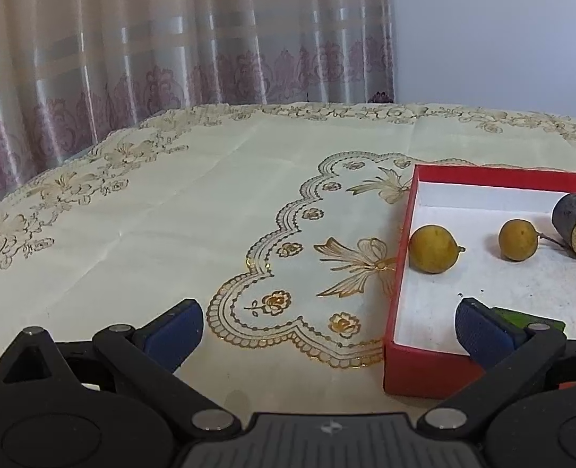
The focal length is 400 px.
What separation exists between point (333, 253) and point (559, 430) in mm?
221

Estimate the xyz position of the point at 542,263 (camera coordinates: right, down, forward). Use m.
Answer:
(0.163, 0.022, 0.219)

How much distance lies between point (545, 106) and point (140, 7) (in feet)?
3.734

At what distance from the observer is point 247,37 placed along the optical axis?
89.3cm

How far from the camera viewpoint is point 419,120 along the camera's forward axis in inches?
19.46

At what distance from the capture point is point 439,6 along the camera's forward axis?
1037 millimetres

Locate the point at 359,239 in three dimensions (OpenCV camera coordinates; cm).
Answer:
(5.1, 0.4, 27.9)

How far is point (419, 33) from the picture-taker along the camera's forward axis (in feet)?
3.710

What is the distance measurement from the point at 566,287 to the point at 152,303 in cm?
25.9

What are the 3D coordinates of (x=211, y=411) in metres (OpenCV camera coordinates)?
(-0.015, 0.033, 0.068)

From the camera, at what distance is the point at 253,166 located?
422 millimetres

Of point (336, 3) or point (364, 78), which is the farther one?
point (364, 78)

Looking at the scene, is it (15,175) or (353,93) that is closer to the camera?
(15,175)

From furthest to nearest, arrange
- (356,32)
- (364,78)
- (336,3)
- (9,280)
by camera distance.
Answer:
(364,78) > (356,32) > (336,3) > (9,280)

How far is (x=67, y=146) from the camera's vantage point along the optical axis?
27.96 inches

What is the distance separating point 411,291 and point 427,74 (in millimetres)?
1177

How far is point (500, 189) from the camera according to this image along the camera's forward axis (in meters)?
0.277

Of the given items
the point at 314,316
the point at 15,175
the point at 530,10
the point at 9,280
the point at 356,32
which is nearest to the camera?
the point at 314,316

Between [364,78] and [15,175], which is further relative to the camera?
[364,78]

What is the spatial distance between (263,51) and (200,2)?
207 millimetres

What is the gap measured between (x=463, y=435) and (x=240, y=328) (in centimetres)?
17.4

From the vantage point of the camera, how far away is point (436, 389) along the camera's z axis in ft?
0.502

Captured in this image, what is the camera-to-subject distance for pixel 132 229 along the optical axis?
329 mm
